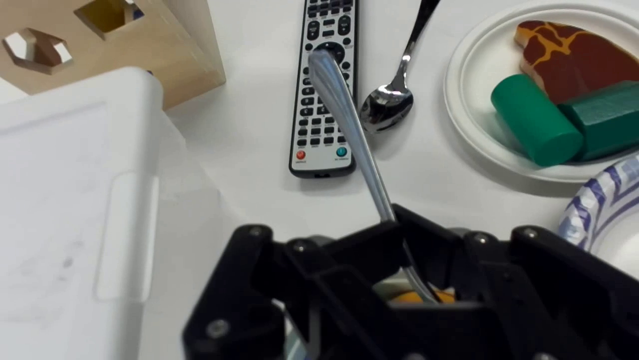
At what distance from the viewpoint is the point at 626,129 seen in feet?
0.688

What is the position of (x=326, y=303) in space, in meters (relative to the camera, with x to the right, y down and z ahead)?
(0.001, 0.030, 0.089)

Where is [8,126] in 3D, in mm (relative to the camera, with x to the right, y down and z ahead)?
(-175, -30, 204)

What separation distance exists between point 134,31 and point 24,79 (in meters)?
0.097

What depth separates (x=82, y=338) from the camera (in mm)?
141

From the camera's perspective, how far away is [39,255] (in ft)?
0.538

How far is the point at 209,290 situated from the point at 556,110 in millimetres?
226

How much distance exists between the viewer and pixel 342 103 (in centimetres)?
16.2

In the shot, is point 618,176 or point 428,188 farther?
point 428,188

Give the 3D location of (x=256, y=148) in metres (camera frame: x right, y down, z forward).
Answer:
(-0.055, -0.027, 0.307)

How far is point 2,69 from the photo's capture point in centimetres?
27.3

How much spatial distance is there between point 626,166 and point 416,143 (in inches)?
4.86

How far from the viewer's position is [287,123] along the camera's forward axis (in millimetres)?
309

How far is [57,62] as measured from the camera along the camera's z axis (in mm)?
309

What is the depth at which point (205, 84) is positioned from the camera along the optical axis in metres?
0.338

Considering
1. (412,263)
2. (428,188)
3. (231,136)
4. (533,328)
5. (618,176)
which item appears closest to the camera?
(533,328)

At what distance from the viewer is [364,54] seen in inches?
12.50

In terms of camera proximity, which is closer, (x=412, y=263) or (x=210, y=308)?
(x=210, y=308)

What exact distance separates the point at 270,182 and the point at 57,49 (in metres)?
0.219

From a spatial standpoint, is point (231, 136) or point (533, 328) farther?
point (231, 136)

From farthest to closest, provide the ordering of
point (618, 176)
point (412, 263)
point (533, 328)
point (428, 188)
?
point (428, 188) > point (618, 176) > point (412, 263) > point (533, 328)

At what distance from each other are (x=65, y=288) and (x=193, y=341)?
0.362 ft

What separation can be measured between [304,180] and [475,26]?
0.179 m
